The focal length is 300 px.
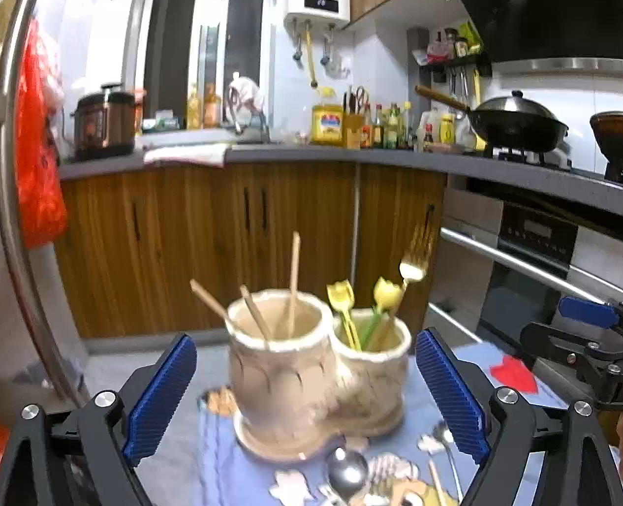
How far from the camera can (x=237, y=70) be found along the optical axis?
1.487 meters

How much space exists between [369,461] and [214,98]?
1655 mm

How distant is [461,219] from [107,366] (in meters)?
1.354

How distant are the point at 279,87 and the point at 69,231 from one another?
1.234 m

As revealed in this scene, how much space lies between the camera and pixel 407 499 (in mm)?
201

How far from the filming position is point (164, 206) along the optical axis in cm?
94.6

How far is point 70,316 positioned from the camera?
0.900m

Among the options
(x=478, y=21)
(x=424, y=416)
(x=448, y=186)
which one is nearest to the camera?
(x=424, y=416)

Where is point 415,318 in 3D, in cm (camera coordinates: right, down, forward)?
(32.5, 20.4, 89.8)

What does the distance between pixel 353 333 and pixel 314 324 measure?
6.3 centimetres

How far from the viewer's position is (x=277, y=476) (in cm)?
23.0

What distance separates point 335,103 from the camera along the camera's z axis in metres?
1.478

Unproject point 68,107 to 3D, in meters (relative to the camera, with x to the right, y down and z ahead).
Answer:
(-1.009, -0.609, 0.845)

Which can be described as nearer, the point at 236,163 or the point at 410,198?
the point at 410,198

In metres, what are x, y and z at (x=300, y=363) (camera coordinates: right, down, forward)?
(-0.008, 0.080, 0.210)

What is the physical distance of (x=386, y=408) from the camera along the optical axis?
25.8 cm

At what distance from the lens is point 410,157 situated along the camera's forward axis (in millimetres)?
806

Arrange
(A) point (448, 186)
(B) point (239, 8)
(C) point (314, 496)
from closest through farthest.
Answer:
(C) point (314, 496)
(A) point (448, 186)
(B) point (239, 8)

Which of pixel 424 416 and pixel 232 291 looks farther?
pixel 232 291

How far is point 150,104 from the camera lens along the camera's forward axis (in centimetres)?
134.8

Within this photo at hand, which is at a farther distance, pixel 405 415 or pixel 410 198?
pixel 410 198

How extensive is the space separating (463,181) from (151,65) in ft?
5.414

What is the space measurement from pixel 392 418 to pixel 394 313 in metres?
0.115
